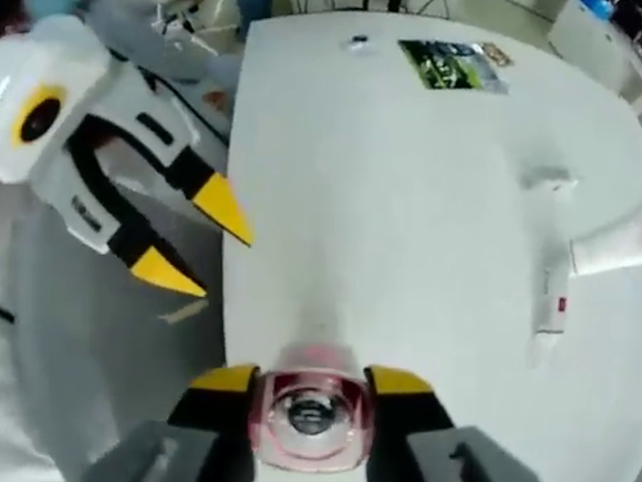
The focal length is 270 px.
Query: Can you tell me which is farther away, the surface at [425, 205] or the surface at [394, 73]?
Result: The surface at [394, 73].
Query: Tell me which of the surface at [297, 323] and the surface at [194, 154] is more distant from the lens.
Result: The surface at [297, 323].
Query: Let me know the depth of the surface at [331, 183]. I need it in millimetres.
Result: 265 mm.
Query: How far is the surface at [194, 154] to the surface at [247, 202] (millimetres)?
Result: 137 mm.
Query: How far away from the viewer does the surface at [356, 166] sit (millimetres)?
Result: 268 mm.
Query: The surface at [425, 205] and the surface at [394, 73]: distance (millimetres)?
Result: 193 mm.
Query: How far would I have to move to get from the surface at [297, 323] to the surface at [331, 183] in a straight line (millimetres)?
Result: 139 mm.
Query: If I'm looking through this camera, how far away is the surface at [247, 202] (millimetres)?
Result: 264 mm.
